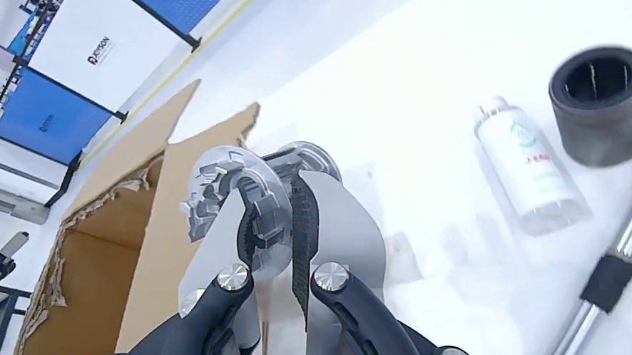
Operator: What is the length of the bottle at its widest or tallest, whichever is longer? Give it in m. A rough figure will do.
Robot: 0.11
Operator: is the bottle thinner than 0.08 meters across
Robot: Yep
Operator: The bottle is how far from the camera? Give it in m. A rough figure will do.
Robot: 0.23
